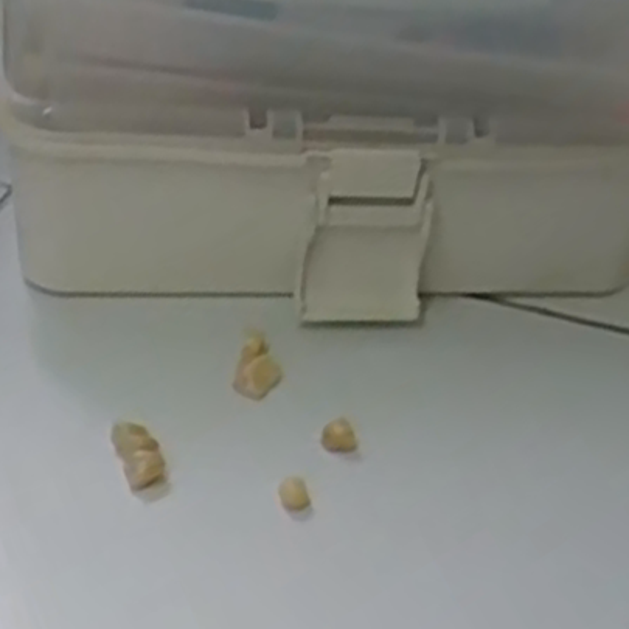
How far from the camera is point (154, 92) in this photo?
39.1 centimetres

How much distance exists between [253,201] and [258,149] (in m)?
0.022

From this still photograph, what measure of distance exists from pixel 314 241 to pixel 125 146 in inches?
2.97

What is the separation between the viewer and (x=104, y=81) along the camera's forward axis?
38.9 cm

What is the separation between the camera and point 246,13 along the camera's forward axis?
1.315 feet

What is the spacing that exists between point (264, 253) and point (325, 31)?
0.267 feet

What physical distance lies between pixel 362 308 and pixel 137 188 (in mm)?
95

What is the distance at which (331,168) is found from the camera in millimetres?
403

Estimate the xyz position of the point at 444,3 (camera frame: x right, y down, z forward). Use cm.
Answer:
(4.6, -10.9, 40.9)

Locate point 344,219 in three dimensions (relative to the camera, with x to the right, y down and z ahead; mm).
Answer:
(10, -34, 413)

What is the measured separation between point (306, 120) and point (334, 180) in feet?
0.078

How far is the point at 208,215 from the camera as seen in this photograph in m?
0.411

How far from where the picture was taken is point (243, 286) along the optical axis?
0.432 meters

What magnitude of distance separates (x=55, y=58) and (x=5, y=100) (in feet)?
0.079

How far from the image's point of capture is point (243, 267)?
42.7 centimetres

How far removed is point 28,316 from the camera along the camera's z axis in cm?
42.4

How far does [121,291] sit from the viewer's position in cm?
42.8

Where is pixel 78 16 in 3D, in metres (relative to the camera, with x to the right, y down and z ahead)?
(-0.079, -0.099, 0.384)
